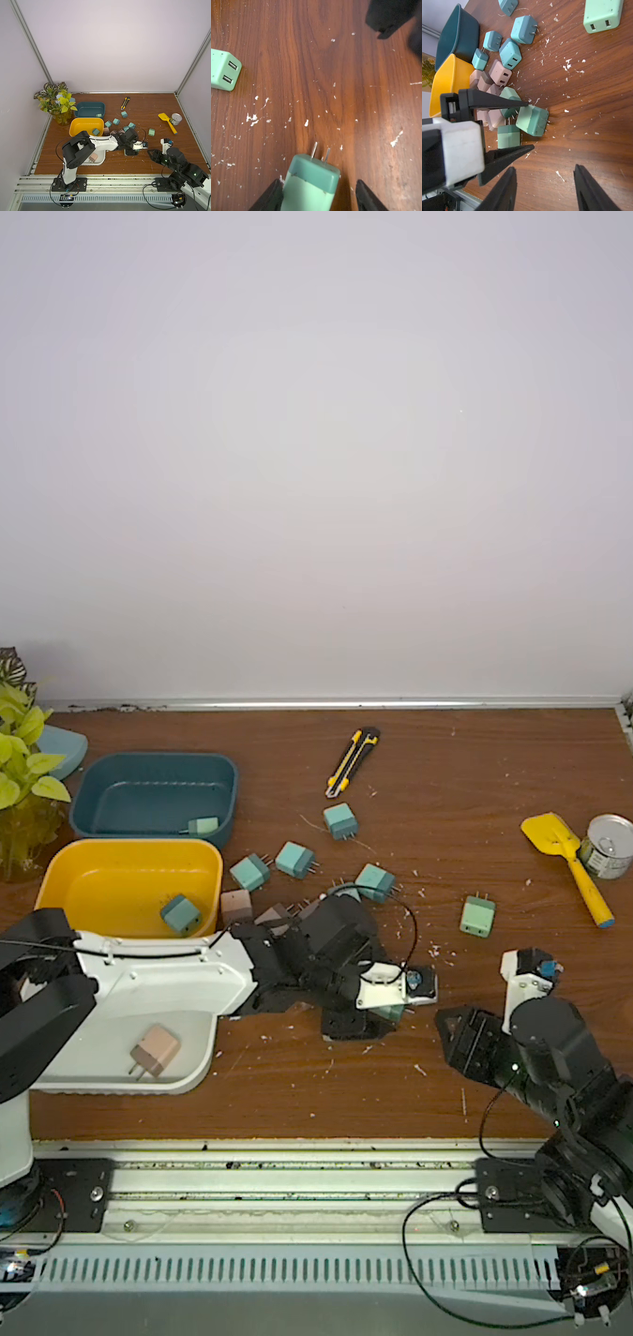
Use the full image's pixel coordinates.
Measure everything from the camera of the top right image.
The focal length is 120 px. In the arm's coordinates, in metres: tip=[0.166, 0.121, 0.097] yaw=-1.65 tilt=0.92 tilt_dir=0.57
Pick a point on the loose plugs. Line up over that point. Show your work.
Loose plugs: at (509, 53)
Where the gripper would land: (581, 158)
Offset right in the picture ≈ -0.127 m
Offset up in the picture ≈ 0.186 m
Picture right, in the arm's axes = (cos(yaw), sin(yaw)) = (cos(-1.65), sin(-1.65)) = (-0.079, -0.997)
Picture up, in the arm's axes = (-sin(yaw), cos(yaw)) = (0.997, -0.079)
Move = offset right * picture right + offset up * picture up = -0.127 * (-0.079, -0.997) + 0.186 * (0.997, -0.079) = (0.195, 0.112) m
Goal = tip + move = (0.166, 0.121) + (0.195, 0.112) = (0.361, 0.233) m
Distance to move = sqrt(0.195^2 + 0.112^2) = 0.225 m
Already lined up (within 0.02 m)? 0.225 >= 0.02, so no
